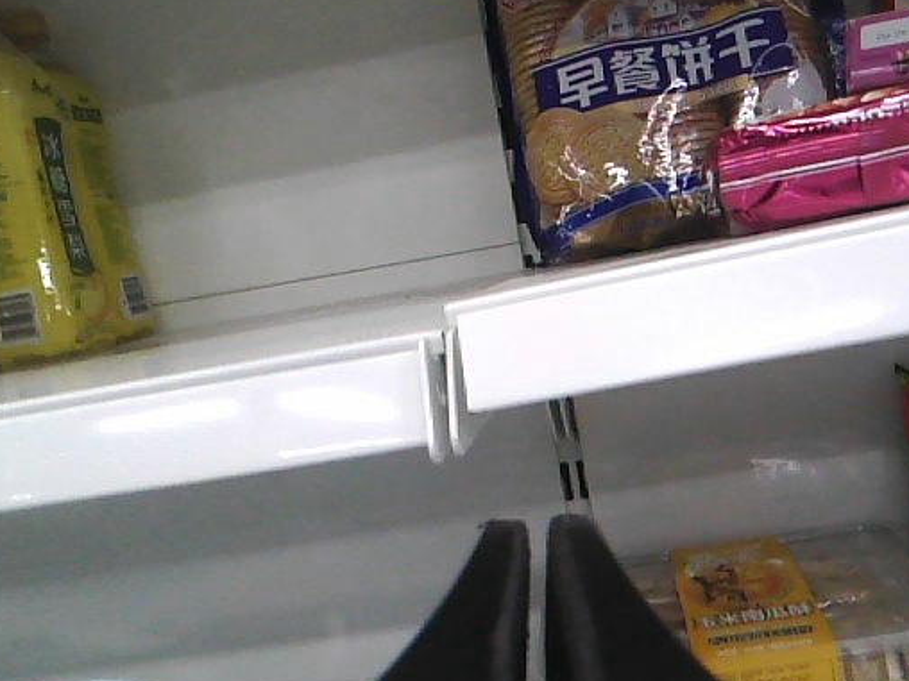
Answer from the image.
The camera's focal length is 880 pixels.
lateral and vertical gripper move to the biscuit pack (centimeters): 6.8 right, 3.2 up
forward gap from the fingertips along the tool axis to the biscuit pack (centimeters): 40.2
